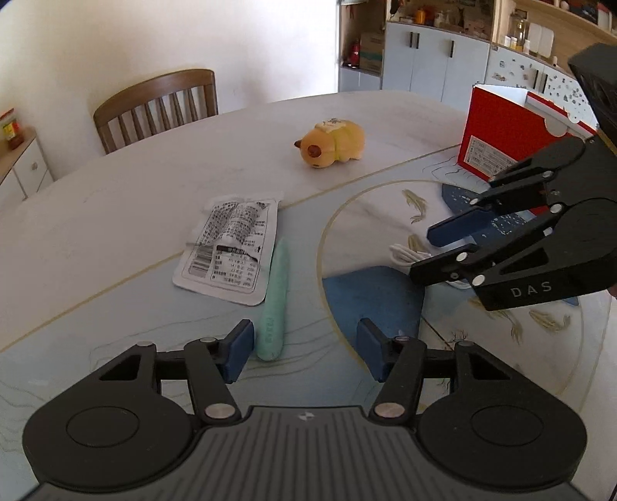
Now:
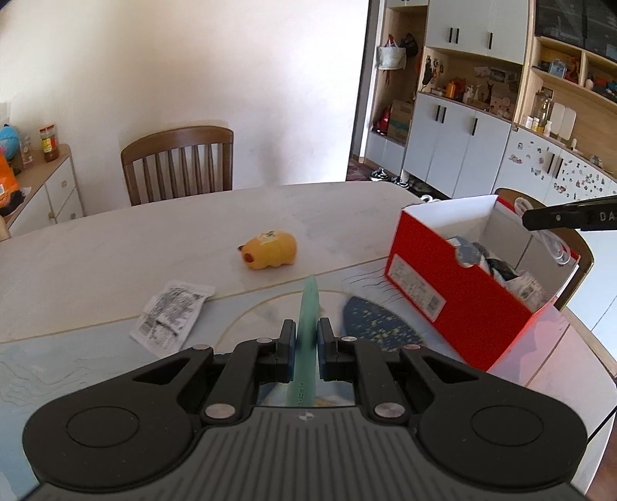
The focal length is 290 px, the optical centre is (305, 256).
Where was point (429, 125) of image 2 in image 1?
[404, 52]
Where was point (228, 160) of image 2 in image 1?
[212, 102]
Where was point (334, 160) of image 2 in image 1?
[321, 90]
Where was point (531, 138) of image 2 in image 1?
[512, 56]
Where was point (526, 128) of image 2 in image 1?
[505, 47]
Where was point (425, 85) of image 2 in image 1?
[393, 14]
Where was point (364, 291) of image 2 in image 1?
[450, 178]
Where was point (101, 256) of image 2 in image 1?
[100, 203]
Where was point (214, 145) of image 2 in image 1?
[194, 89]
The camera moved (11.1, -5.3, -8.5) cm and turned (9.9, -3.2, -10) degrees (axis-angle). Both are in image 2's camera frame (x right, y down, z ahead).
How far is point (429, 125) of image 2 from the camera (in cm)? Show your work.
Same point in image 1: (404, 52)
Lens distortion: too large to triangulate
Depth by eye ≈ 213.8 cm
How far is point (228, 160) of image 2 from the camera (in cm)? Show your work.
Same point in image 1: (212, 102)
Lens distortion: too large to triangulate
Depth by eye ≈ 108.2 cm
